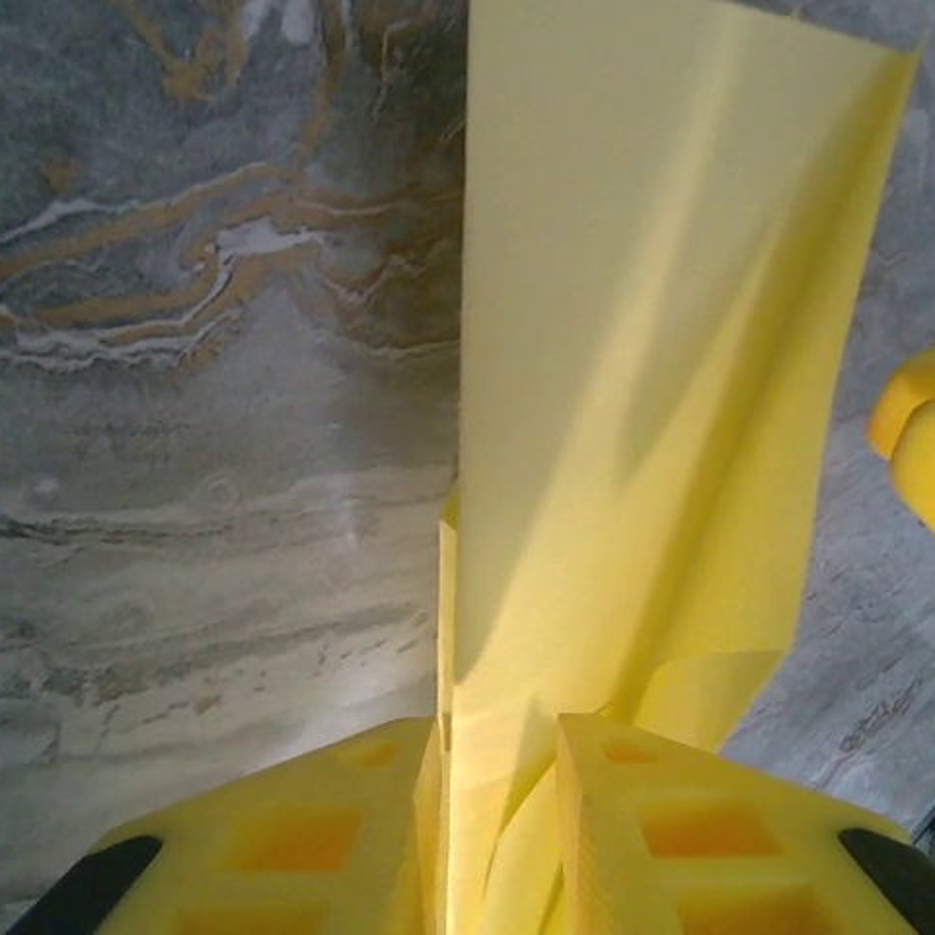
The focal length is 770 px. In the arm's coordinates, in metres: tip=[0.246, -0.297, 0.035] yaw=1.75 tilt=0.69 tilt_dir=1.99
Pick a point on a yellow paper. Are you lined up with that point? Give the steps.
Yellow paper: pixel (678, 156)
Where the gripper would land, going straight down: (403, 683)
Gap right in the image ≈ 0.045 m
Gap up in the image ≈ 0.071 m
Image right, in the arm's axes = (cos(yaw), sin(yaw)) = (cos(1.75), sin(1.75)) = (-0.178, 0.984)
Image up, in the arm's axes = (-sin(yaw), cos(yaw)) = (-0.984, -0.178)
Move = gap right × image right + gap up × image up = 0.045 × (-0.178, 0.984) + 0.071 × (-0.984, -0.178) = (-0.078, 0.032) m
Target = tip + move = (0.246, -0.297) + (-0.078, 0.032) = (0.168, -0.265) m
Distance to move = √((-0.078)² + 0.032²) = 0.084 m
Lined up (within 0.02 m)? 0.084 ≥ 0.02, so no
